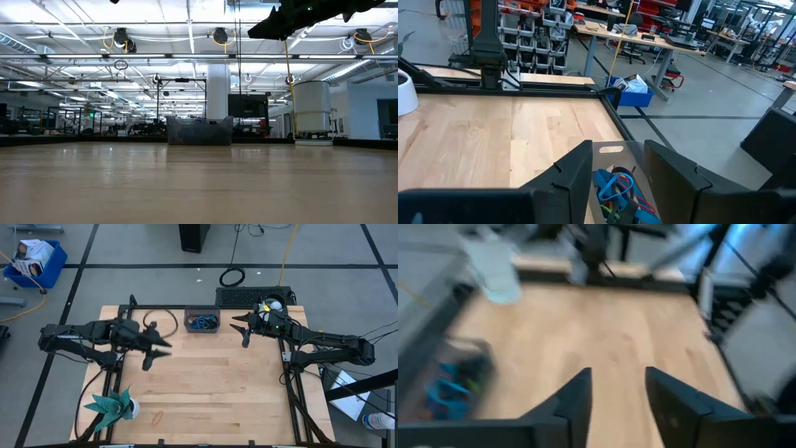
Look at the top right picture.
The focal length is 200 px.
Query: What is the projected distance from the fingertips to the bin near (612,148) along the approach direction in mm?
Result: 293
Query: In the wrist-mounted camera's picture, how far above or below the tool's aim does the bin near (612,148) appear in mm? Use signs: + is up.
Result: -171
